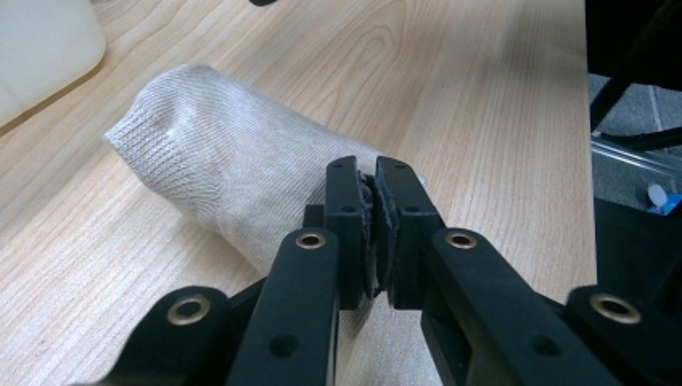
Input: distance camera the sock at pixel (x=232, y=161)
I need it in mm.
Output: 101
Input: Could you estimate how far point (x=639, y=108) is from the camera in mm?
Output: 1126
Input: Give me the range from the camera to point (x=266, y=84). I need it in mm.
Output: 171
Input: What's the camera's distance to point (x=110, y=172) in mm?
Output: 134
